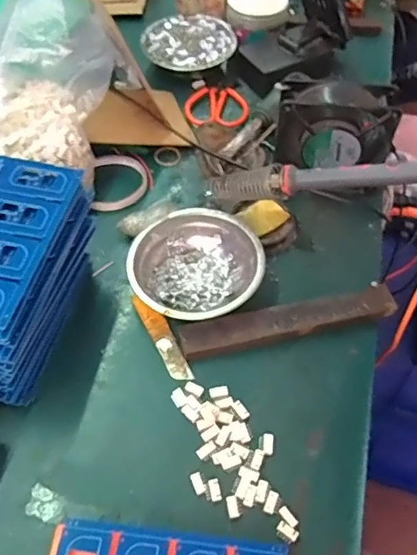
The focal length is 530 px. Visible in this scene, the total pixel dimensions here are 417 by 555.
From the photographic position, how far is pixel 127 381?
47.4 centimetres

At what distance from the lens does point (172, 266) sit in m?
0.539

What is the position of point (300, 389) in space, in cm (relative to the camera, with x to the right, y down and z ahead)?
(8.3, 10.1, 47.2)

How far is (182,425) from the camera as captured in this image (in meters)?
0.449

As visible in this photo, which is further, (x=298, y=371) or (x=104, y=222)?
(x=104, y=222)

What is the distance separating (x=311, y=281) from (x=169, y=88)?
360 mm

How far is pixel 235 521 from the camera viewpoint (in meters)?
0.402

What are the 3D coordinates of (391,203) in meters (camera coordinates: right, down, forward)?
(0.241, -0.098, 0.688)

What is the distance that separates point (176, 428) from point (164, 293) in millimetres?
134

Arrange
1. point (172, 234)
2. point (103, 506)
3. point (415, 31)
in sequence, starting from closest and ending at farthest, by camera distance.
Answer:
point (103, 506) → point (172, 234) → point (415, 31)

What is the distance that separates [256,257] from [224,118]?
262 mm

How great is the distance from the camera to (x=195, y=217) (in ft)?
1.764

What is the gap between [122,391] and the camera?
470 millimetres

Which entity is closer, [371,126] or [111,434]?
[111,434]

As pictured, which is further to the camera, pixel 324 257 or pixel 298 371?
pixel 324 257

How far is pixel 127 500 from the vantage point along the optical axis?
0.420 metres

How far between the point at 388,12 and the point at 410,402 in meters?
0.652

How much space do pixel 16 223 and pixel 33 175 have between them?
54 mm

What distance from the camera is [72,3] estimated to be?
22.56 inches

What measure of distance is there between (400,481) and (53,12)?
1.073m

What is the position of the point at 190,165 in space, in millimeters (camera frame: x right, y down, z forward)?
(-22, -137, 638)

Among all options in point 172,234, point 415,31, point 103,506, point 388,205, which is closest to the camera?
point 103,506

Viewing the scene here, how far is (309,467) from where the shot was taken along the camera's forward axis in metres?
0.430
